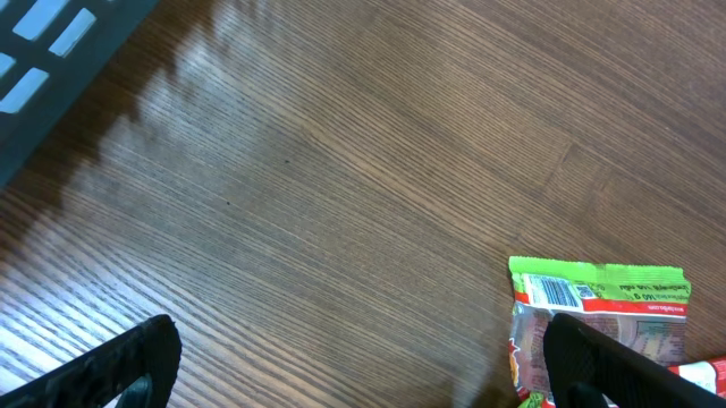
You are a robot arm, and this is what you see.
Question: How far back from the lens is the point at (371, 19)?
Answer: about 24.8cm

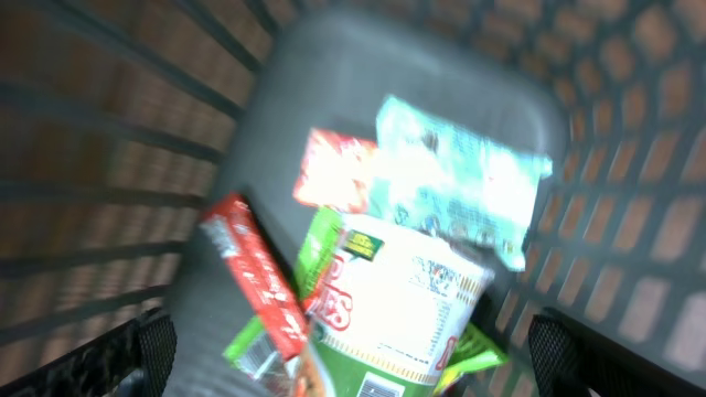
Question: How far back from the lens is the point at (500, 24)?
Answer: about 21.7cm

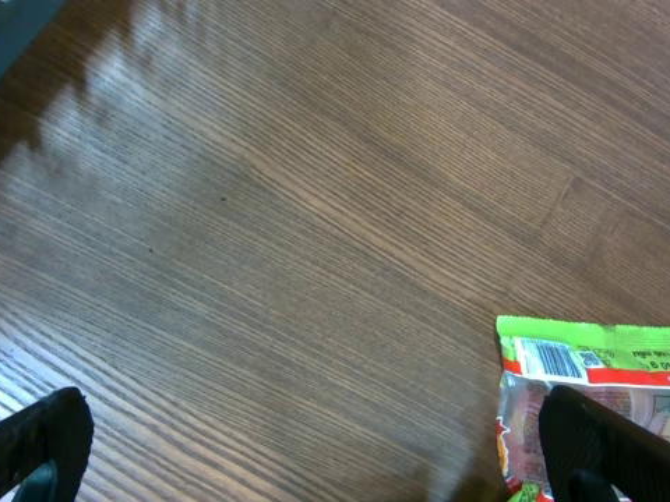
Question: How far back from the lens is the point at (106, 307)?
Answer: about 23.0cm

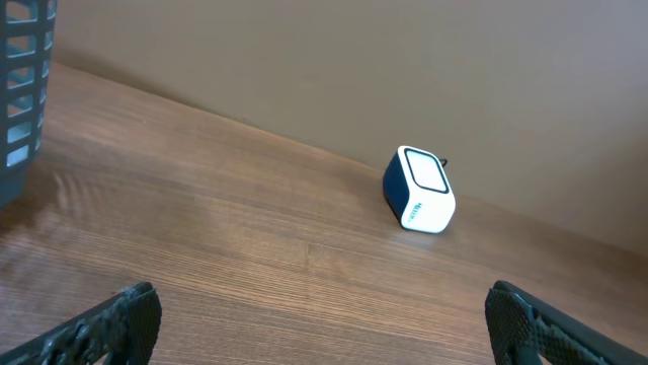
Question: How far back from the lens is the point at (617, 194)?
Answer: about 72.3cm

